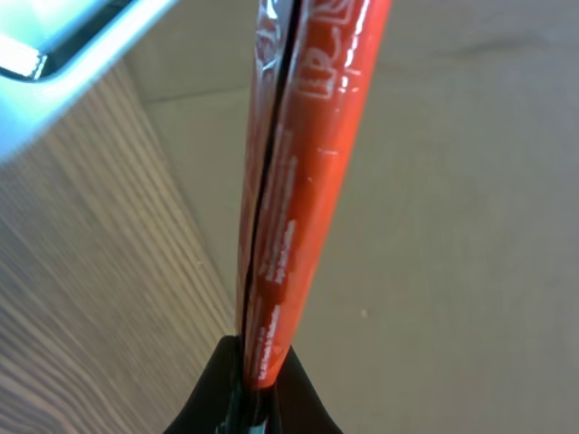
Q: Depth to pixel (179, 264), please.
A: 0.251 m
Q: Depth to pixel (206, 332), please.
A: 0.282 m
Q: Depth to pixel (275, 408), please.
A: 0.065 m
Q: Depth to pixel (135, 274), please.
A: 0.213 m
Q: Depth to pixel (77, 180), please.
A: 0.177 m
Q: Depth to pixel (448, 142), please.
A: 0.210 m
